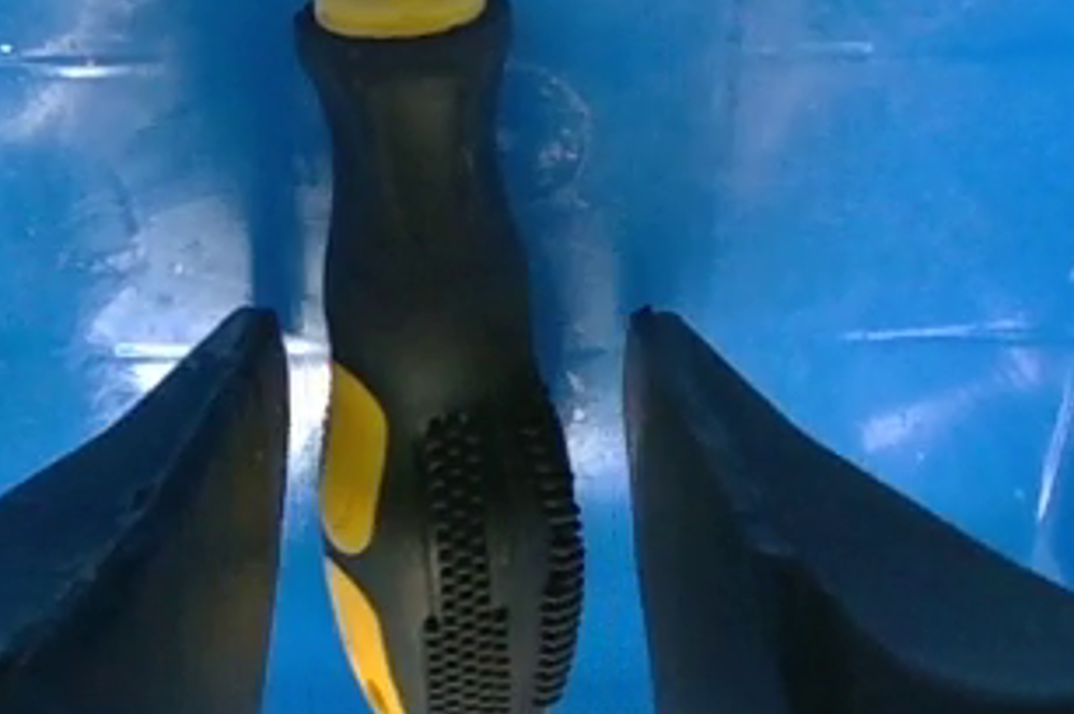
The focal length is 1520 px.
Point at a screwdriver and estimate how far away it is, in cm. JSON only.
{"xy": [446, 481], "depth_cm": 14.2}
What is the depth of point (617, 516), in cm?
17.4
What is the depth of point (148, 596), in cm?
8.3
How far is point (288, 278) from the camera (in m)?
0.157
